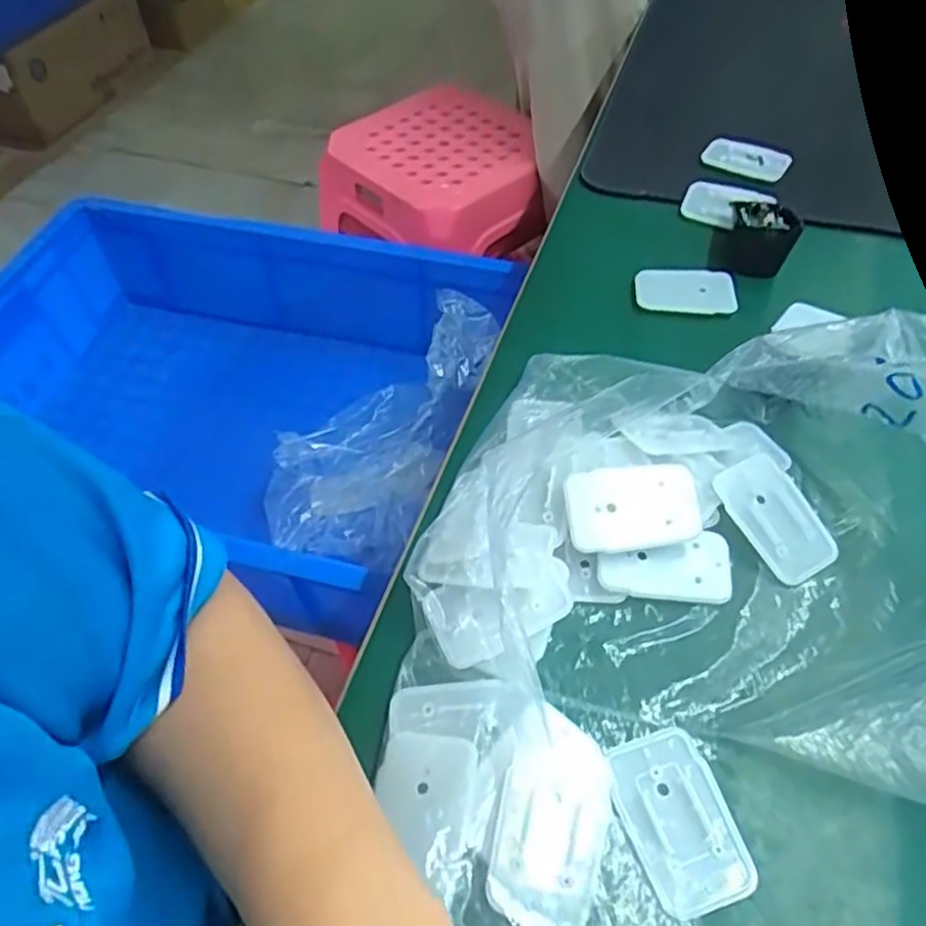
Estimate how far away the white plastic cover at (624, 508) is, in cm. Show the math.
Opposite edges: (566, 515), (698, 501)
Real size ≈ 7.0 cm
Size in pixels = √((698 - 566)² + (515 - 501)²) = 133 px
Focal length ≈ 710 px
Distance from the camera = focal length × real size / size in pixels = 710 × 7.0 / 133 = 37.4 cm
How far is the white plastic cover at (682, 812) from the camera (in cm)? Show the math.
Opposite edges: (640, 739), (719, 909)
Real size ≈ 8.1 cm
Size in pixels = √((719 - 640)² + (909 - 739)²) = 187 px
Distance from the camera = focal length × real size / size in pixels = 710 × 8.1 / 187 = 30.8 cm
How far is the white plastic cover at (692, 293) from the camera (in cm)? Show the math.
Opposite edges: (634, 293), (736, 293)
Real size ≈ 7.3 cm
Size in pixels = 736 - 634 = 102 px
Distance from the camera = focal length × real size / size in pixels = 710 × 7.3 / 102 = 50.8 cm
